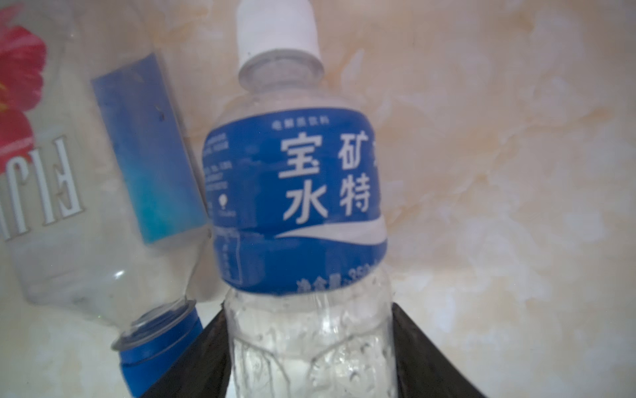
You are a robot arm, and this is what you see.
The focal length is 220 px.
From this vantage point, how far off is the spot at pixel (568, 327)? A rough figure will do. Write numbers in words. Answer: five inches
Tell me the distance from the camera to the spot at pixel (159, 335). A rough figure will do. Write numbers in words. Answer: four inches
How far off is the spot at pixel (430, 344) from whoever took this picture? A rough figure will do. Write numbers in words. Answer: three inches
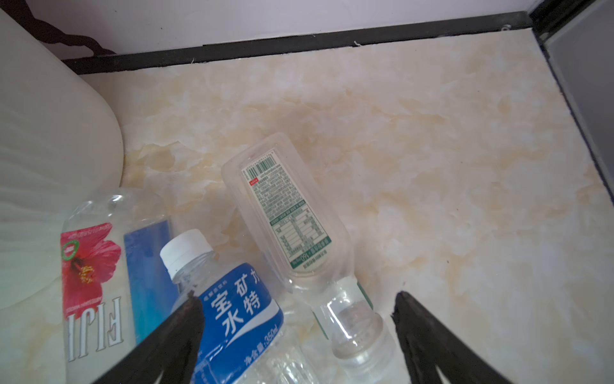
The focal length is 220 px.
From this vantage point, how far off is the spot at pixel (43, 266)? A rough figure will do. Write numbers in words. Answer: six inches
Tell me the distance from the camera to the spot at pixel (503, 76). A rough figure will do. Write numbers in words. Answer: nine inches
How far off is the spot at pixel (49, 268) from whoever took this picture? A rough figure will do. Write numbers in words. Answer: seven inches
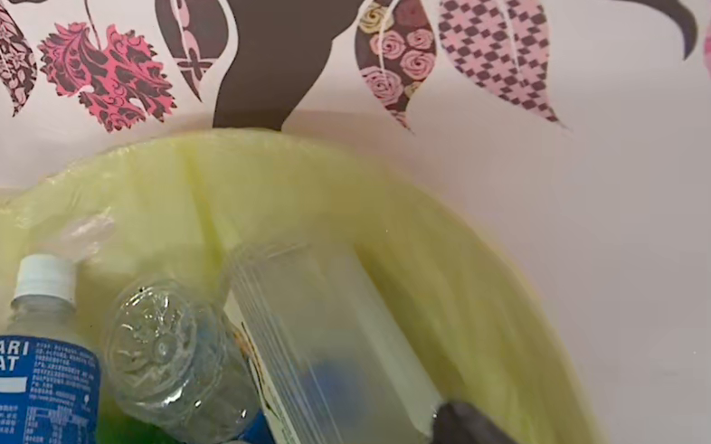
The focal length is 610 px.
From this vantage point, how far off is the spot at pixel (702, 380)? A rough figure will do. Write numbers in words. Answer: sixteen inches
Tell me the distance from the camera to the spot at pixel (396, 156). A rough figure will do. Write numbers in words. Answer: thirteen inches
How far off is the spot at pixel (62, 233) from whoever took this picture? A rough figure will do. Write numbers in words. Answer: eleven inches
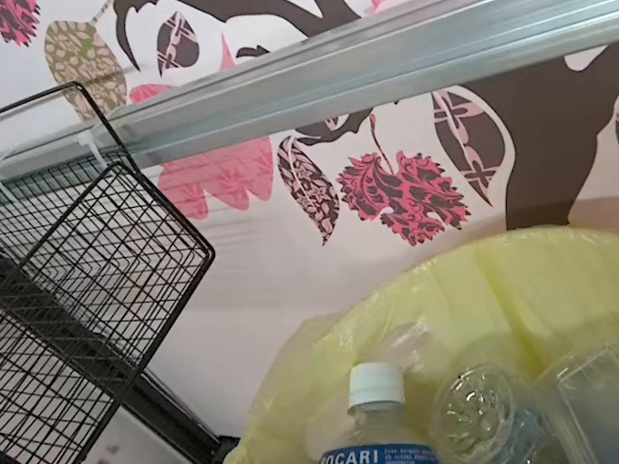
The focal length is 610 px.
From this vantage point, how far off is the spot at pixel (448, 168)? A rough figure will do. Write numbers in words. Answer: fourteen inches
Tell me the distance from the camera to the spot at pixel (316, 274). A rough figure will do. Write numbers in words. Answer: twenty inches
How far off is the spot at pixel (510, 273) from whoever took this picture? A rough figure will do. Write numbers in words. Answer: thirteen inches
